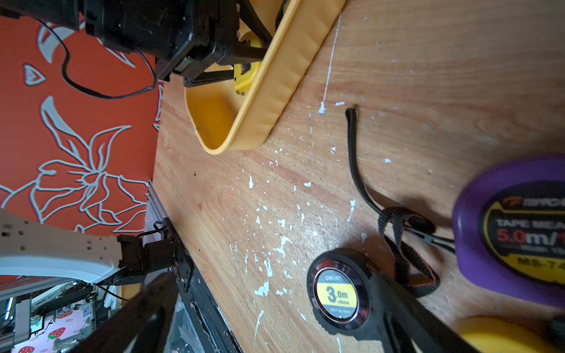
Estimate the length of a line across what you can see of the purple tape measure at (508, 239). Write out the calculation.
Actual size ≈ 6.2 cm
Edge pixels: (508, 162), (508, 294)
Size in the image = 294 − 162 = 132 px
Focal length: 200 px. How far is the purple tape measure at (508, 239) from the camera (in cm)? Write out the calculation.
Distance from the camera = focal length × actual size ÷ size in the image = 200 × 6.2 ÷ 132 = 9.4 cm
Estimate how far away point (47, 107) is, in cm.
48.3
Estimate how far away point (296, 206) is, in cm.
23.2
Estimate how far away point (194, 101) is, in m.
0.303
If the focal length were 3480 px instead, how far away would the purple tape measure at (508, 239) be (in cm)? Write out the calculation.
Distance from the camera = focal length × actual size ÷ size in the image = 3480 × 6.2 ÷ 132 = 163.5 cm
